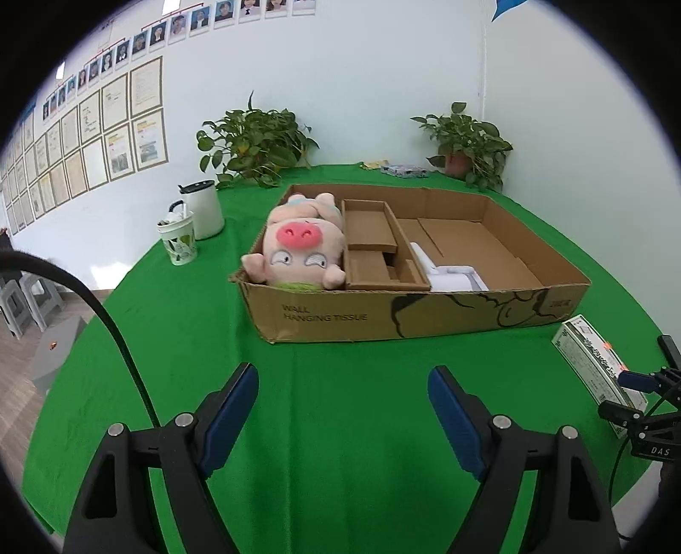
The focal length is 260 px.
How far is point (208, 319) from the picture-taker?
29.3 cm

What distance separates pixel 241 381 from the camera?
0.311 feet

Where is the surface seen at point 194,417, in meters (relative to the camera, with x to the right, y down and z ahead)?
(-0.049, 0.040, 0.069)

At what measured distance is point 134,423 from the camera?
0.17m

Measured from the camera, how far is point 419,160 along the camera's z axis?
1.15 m

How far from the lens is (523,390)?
0.698ft

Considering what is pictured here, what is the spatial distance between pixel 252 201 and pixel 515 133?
3.518 ft

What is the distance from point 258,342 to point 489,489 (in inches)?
10.10

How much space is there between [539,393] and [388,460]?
18.0 centimetres

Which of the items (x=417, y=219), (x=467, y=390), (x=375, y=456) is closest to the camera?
(x=375, y=456)

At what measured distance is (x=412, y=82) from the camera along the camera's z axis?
900mm

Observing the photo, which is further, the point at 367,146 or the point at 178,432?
the point at 367,146

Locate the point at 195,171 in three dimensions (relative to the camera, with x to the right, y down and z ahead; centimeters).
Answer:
(-76.7, -64.1, 109.7)

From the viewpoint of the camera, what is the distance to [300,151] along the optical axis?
0.98 metres

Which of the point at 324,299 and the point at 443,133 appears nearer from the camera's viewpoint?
the point at 324,299

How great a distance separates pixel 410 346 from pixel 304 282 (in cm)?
12.8

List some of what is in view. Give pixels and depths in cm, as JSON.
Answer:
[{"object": "green tablecloth", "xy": [178, 341], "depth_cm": 26.2}, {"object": "cardboard insert", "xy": [375, 247], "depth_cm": 35.2}, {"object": "pink stuffed pig", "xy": [297, 249], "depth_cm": 24.6}, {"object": "white jug", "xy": [204, 209], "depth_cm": 45.3}, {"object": "patterned cup", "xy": [178, 243], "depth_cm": 37.9}]

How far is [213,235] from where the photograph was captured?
489mm
